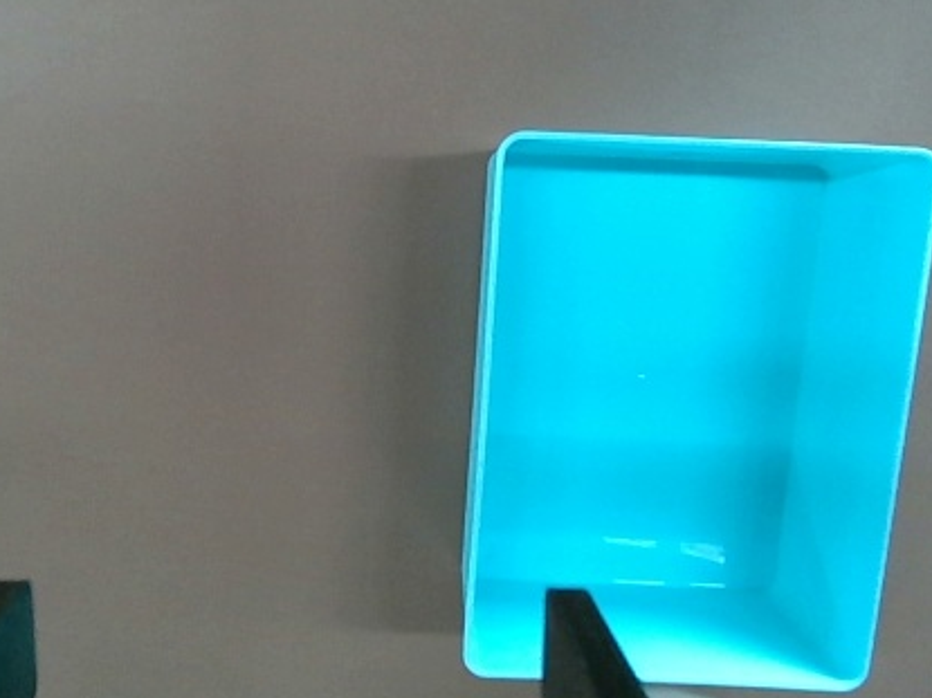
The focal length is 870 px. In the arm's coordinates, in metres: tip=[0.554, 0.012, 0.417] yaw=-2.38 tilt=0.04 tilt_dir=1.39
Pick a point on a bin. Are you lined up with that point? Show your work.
Bin: at (483, 396)
Spot straight below the gripper: (349, 289)
Error right in the image ≈ 0.078 m
Error up in the image ≈ -0.050 m
Image right, in the arm's axes = (cos(yaw), sin(yaw)) = (cos(-2.38), sin(-2.38)) = (-0.724, -0.690)
Image up, in the arm's axes = (-sin(yaw), cos(yaw)) = (0.690, -0.724)
Move = error right × image right + error up × image up = 0.078 × (-0.724, -0.690) + (-0.050) × (0.690, -0.724) = (-0.091, -0.018) m
Goal = tip + move = (0.554, 0.012) + (-0.091, -0.018) = (0.463, -0.006) m
Distance to move = √((-0.091)² + (-0.018)²) = 0.093 m
Lined up (within 0.02 m)? 0.093 ≥ 0.02, so no
